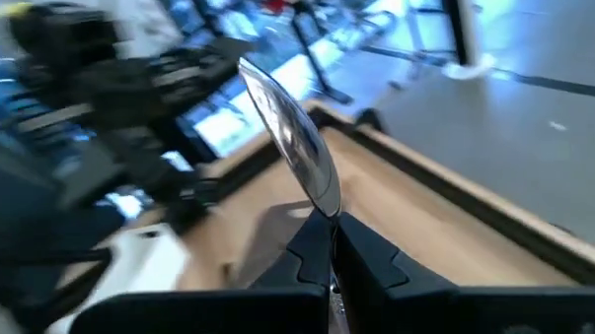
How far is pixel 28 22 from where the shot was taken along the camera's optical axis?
339mm

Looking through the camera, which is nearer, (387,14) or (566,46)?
(566,46)

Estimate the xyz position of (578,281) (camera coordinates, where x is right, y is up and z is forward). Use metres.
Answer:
(0.273, -0.111, 0.298)

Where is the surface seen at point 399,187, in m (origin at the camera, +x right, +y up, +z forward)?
(0.160, -0.032, 0.496)

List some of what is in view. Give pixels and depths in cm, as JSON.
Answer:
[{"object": "shiny silver spoon", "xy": [294, 139], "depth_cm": 9.7}, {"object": "bowl", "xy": [326, 211], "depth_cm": 9.7}]

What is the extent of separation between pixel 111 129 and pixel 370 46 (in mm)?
3274

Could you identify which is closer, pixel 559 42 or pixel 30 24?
pixel 30 24

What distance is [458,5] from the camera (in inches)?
73.54

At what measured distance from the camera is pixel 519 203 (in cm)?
131.2

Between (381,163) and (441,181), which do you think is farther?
(381,163)

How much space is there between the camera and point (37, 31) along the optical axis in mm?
341

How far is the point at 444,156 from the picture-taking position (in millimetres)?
1700

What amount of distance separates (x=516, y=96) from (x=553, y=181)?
0.68 metres

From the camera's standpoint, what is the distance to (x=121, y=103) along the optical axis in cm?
30.7

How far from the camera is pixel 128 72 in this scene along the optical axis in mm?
326

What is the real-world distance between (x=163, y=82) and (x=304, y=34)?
243.6cm

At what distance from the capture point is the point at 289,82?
10.915 ft

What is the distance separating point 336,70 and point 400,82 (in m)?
0.89
